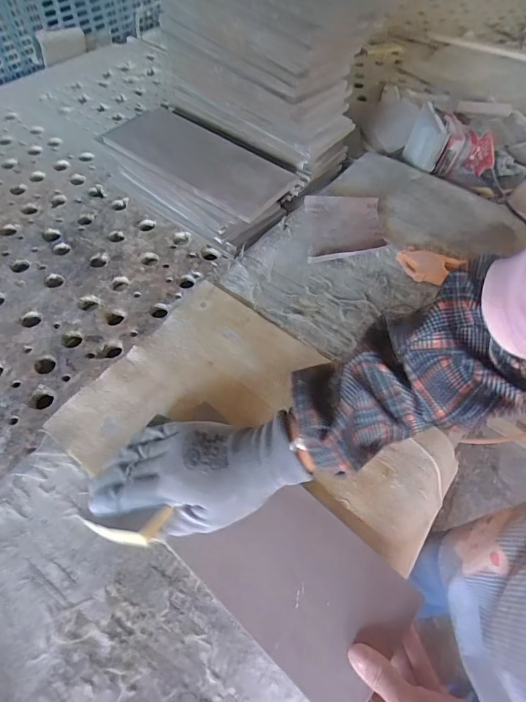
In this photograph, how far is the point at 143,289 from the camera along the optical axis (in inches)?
23.49

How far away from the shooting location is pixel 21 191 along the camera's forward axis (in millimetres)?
695

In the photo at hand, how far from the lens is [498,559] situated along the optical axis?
540 mm

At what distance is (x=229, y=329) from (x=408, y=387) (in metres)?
0.266

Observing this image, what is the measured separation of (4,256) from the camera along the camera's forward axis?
61.4 centimetres

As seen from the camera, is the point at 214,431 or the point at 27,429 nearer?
the point at 214,431

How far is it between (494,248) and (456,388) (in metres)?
0.421

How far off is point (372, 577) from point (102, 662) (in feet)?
0.764

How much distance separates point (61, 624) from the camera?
1.097 ft

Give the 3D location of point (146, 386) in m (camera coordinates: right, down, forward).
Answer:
(-0.131, 0.040, 0.458)

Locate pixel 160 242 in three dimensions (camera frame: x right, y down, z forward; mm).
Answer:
(-165, -174, 651)

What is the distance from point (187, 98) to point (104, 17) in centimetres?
52.3

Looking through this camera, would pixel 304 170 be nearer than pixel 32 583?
No

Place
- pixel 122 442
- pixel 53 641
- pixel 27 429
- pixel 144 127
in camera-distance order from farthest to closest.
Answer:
pixel 144 127 → pixel 27 429 → pixel 122 442 → pixel 53 641

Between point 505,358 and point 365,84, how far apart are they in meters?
0.900

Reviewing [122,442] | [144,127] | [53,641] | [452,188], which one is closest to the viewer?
[53,641]

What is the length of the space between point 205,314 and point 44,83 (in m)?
0.759

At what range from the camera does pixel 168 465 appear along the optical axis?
0.347m

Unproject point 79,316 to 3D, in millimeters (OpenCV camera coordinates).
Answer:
(-253, -48, 559)

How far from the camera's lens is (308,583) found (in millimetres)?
354

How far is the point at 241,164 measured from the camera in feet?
1.991

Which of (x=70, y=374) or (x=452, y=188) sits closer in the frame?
(x=70, y=374)

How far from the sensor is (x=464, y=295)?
0.297m
